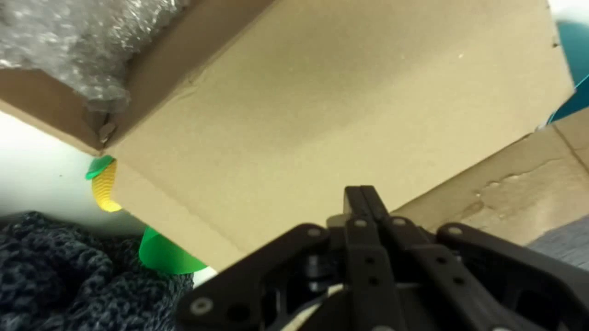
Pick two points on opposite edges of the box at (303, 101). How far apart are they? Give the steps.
Actual size ≈ 27.0 cm
Endpoints: (118, 166), (550, 15)
Size in the image = sqrt((550 - 118)^2 + (166 - 15)^2) = 458 px
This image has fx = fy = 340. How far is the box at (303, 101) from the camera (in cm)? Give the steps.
Distance = focal length * actual size / size in the image = 340 * 27.0 / 458 = 20.0 cm
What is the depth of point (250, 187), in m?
0.233
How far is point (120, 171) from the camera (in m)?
0.213
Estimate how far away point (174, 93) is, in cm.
18.8
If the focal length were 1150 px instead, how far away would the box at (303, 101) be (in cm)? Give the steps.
Distance = focal length * actual size / size in the image = 1150 * 27.0 / 458 = 67.8 cm
